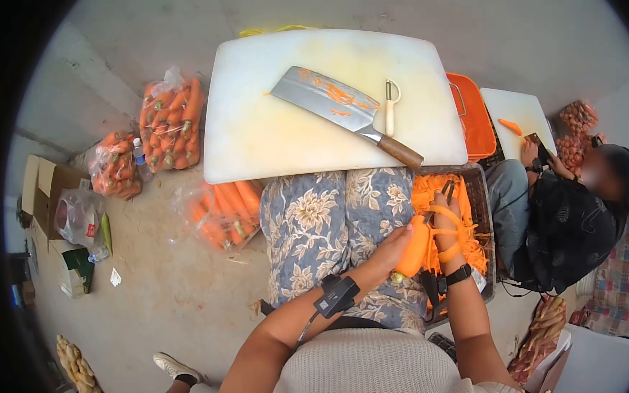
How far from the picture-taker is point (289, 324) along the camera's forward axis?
0.308 meters

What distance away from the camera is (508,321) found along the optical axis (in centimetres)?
79.6

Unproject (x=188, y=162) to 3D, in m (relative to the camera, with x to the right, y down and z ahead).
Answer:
(-0.492, -0.137, 0.756)

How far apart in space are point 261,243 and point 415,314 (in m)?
0.599

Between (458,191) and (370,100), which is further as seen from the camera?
(458,191)

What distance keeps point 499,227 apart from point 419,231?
535 millimetres

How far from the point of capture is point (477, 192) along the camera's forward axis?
601 millimetres

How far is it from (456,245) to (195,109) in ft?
2.854

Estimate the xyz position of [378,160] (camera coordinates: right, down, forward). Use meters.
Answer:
(0.120, -0.069, 0.404)

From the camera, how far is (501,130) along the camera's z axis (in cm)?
60.0

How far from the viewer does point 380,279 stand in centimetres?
34.5

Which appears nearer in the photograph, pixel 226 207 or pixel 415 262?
pixel 415 262

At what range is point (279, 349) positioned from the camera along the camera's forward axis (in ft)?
0.885

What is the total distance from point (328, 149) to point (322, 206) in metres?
0.109

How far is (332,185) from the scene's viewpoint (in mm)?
438

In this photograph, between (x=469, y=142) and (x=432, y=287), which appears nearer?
(x=432, y=287)

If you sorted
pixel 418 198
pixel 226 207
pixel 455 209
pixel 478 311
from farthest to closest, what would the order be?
pixel 226 207, pixel 418 198, pixel 455 209, pixel 478 311

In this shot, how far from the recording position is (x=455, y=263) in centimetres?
32.5

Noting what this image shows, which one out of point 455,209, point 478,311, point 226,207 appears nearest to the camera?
point 478,311

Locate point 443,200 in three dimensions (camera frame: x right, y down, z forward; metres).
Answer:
(0.241, 0.006, 0.368)

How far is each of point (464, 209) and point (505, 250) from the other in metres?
0.252

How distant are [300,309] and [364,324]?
11.4 cm

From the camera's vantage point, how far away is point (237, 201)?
0.653 meters
